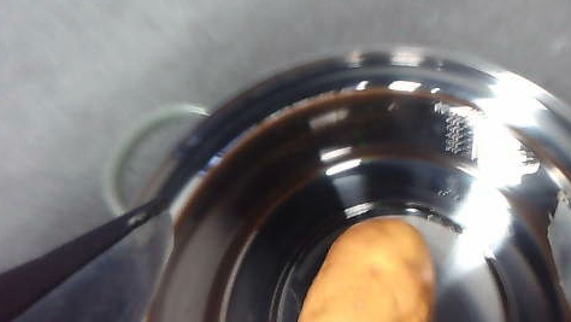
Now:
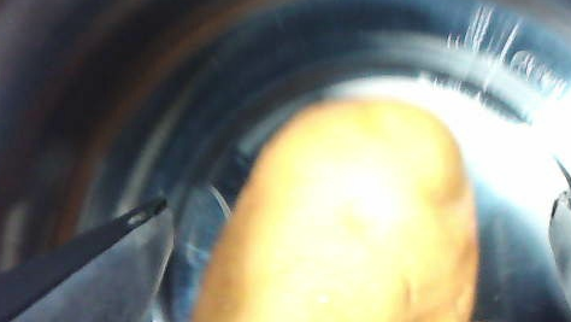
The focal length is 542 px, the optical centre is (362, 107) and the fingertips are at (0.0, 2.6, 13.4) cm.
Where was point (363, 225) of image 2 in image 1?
[375, 272]
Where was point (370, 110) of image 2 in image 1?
[382, 223]
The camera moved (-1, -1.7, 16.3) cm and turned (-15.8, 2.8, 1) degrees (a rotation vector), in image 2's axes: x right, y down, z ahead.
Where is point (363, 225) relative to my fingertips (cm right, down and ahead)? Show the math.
Same point in image 1: (375, 272)
Lens distortion: small
With the camera's turn undone = (375, 272) rotated by (15.8, -2.8, -1) degrees = (350, 118)
Parallax in y = 118 − 225 = -107 px
Pixels from centre = 118 − 107 = 11 px
Depth = (focal length × move down − pixels from centre × move ahead) ÷ parallax = (542 × (-1.7) − 11 × 16.3) ÷ (-107) = (-921.4 − 179.3) ÷ (-107) = -1100.7 ÷ (-107) = 10.3 cm
Right of the camera = (x − centre x) × depth ÷ focal length = (363 − 362) × 10.3 ÷ 542 = 0.0 cm
Down from the camera = (y − centre y) × depth ÷ focal length = (225 − 107) × 10.3 ÷ 542 = 2.2 cm
Offset = (right, down, depth) − fingertips = (0.0, 2.2, 10.3) − (0.0, 2.6, 13.4) = (0.0, -0.4, -3.1) cm
Would closing now pinch that exact spot? maybe
